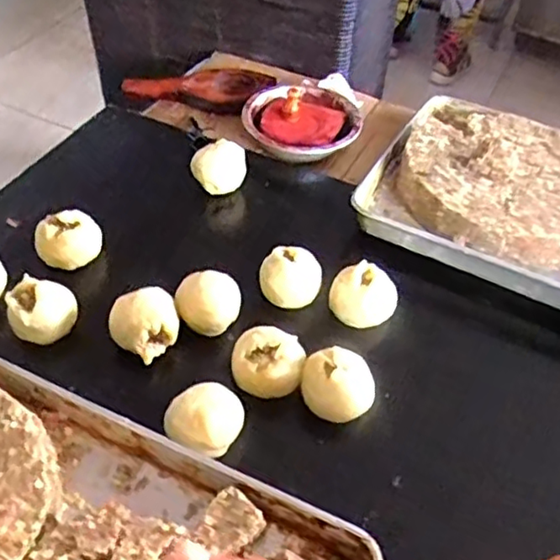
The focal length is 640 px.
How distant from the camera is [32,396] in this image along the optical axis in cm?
67.2

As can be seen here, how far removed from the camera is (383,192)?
3.156 feet

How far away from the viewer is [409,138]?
3.174 feet

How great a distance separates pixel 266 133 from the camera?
101.0 centimetres

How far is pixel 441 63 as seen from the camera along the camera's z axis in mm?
2613

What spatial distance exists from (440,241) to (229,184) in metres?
0.313

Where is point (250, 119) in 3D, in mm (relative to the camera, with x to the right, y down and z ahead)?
(-46, -253, 1019)

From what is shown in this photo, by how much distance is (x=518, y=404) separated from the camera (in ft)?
2.482

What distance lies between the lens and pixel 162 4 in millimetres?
1246

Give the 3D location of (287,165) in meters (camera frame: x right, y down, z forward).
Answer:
(0.012, -0.179, 1.007)

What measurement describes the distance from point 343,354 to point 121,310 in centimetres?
25.0

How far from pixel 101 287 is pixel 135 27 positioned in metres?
0.689

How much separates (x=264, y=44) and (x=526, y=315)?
2.409 feet

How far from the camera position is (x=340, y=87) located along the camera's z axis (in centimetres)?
110.6

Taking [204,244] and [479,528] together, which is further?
[204,244]

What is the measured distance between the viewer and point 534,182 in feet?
3.148

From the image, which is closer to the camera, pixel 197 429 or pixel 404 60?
pixel 197 429

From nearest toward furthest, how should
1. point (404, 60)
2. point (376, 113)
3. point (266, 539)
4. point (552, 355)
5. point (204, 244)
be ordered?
point (266, 539) < point (552, 355) < point (204, 244) < point (376, 113) < point (404, 60)

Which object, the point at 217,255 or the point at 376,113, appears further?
the point at 376,113

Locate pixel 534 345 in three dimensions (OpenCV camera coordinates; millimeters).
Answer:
(332, 85, 850)

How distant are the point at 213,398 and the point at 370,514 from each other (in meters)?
0.196

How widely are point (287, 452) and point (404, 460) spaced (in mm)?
126

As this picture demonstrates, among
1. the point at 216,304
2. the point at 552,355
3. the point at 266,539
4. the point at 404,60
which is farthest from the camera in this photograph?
the point at 404,60
